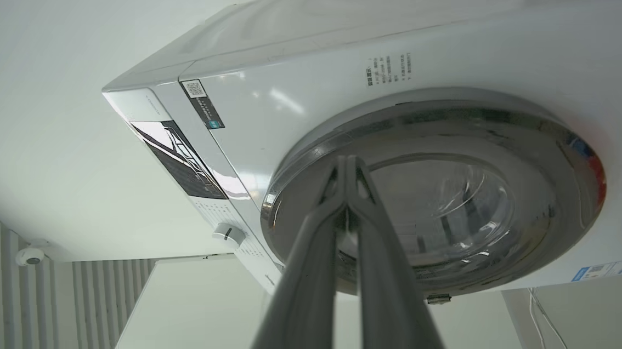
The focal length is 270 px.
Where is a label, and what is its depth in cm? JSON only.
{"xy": [193, 86], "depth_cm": 29.9}
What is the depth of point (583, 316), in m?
0.78
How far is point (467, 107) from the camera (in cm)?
25.9
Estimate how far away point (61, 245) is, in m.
1.57
